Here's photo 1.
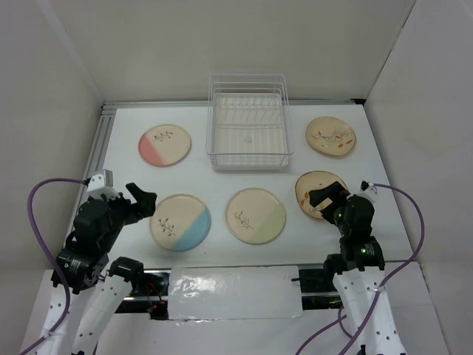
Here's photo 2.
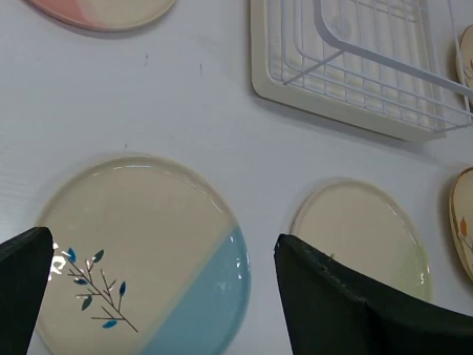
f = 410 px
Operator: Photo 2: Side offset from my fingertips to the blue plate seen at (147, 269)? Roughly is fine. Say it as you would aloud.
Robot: Left by two centimetres
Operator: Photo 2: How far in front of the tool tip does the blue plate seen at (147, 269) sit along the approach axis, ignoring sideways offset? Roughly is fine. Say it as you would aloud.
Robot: Ten centimetres
